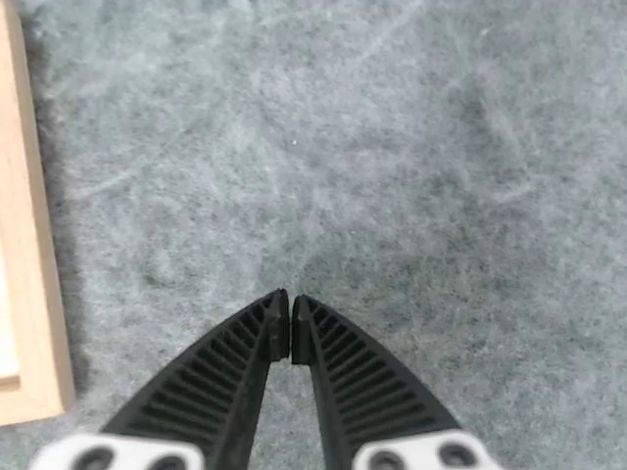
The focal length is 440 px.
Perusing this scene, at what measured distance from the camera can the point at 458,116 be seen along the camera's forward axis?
0.149 metres

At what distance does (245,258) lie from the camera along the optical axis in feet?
0.470

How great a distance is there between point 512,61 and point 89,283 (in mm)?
156

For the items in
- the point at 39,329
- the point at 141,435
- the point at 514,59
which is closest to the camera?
the point at 141,435

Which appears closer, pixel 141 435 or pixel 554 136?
pixel 141 435

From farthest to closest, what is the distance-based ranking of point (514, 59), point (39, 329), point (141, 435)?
point (514, 59) > point (39, 329) > point (141, 435)

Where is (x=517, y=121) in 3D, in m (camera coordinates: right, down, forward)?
(0.070, -0.037, 0.151)

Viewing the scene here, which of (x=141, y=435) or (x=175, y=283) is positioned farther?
(x=175, y=283)

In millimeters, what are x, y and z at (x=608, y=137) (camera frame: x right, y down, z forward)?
(103, -32, 153)

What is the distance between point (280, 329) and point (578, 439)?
0.115 m

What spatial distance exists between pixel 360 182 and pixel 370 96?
0.029 m

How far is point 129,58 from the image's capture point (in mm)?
141

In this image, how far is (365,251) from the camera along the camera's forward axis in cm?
14.6

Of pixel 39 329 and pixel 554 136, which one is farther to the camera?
pixel 554 136

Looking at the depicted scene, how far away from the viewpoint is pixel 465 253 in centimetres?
14.9

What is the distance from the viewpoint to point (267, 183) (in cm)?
14.4

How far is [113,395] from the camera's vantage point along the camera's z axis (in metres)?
0.140

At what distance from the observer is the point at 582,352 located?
152 millimetres

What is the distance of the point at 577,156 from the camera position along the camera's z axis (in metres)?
0.152

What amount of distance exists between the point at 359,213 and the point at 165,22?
3.42 inches

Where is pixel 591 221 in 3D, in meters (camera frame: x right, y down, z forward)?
(0.096, -0.003, 0.153)

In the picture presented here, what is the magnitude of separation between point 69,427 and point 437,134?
5.91 inches

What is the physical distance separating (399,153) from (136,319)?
10.0cm
